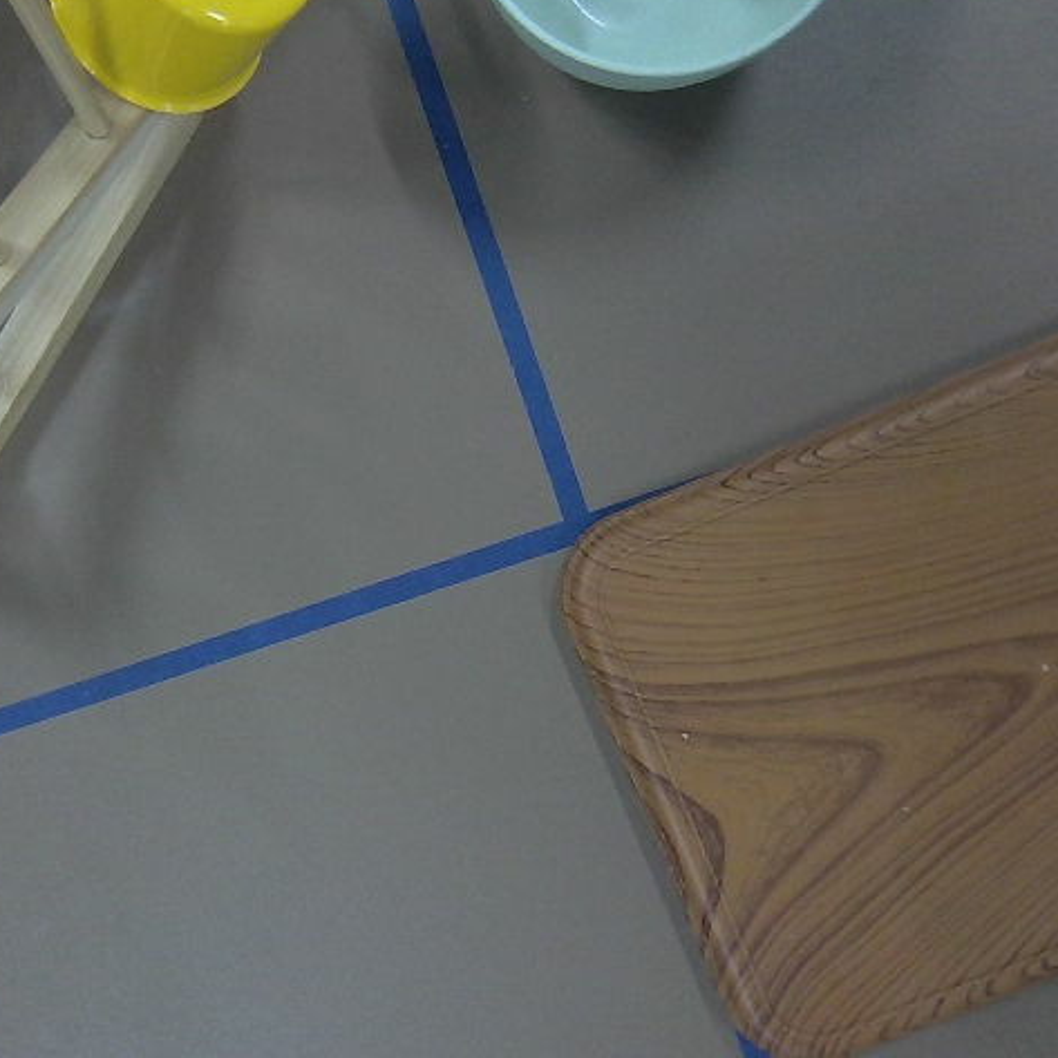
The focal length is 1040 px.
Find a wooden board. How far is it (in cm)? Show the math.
Location: (846, 643)
Endpoints: (825, 437), (1046, 975)
Apparent size = sqrt((1046 - 825)^2 + (975 - 437)^2) = 582 px
Physical size: about 21.1 cm
Depth = focal length * physical size / apparent size = 1040 * 21.1 / 582 = 37.7 cm
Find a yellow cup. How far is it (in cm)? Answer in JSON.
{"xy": [168, 45], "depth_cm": 31.5}
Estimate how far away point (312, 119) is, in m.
0.40
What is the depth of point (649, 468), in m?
0.40
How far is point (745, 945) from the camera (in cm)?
38.2
